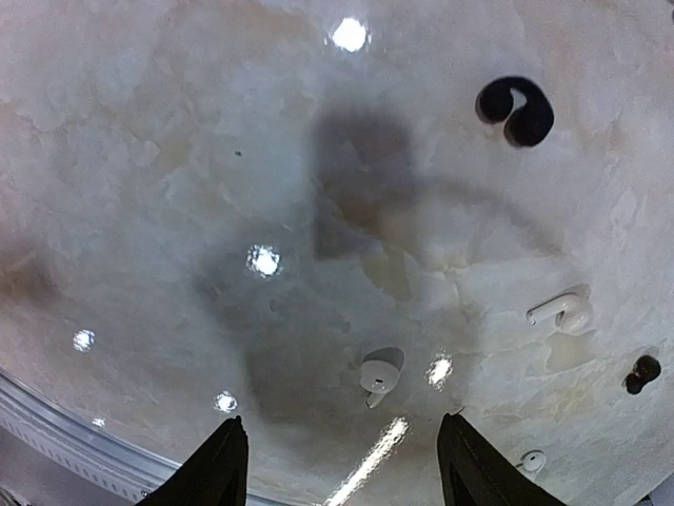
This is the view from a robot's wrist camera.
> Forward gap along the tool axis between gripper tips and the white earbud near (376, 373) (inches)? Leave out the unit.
2.5
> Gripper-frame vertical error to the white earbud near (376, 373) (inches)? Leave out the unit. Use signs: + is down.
1.4
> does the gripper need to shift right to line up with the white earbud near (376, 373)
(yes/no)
Yes
